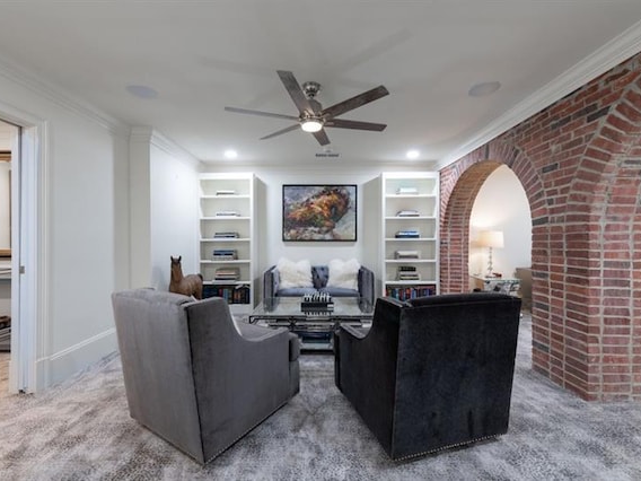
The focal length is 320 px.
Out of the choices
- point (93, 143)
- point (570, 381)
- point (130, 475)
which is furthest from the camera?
point (93, 143)

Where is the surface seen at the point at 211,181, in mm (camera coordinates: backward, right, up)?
(-5325, -1833, 995)

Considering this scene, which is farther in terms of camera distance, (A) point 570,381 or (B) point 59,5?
(A) point 570,381

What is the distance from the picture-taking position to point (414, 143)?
169 inches

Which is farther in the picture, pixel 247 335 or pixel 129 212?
pixel 129 212

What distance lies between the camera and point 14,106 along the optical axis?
7.63ft

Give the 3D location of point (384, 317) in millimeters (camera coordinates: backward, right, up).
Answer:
(-1697, 335, -409)

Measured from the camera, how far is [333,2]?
170 cm

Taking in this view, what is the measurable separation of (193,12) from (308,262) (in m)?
3.86

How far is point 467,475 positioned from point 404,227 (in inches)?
160

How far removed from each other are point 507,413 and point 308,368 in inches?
63.4

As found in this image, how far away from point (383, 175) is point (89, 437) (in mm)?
4486

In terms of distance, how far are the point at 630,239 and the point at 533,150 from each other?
1.04 metres

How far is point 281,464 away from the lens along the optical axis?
1727mm

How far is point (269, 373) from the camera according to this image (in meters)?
2.10

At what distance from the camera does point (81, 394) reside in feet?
8.11

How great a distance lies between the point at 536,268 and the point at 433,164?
9.42ft

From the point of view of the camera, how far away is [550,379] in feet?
8.96

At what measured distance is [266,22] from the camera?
6.02 feet

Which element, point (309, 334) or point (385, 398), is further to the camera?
point (309, 334)

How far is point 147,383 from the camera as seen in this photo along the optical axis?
1867mm

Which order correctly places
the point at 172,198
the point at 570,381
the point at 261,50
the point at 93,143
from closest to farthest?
the point at 261,50
the point at 570,381
the point at 93,143
the point at 172,198

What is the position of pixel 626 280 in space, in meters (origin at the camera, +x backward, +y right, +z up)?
(-2.37, 2.23, -0.29)
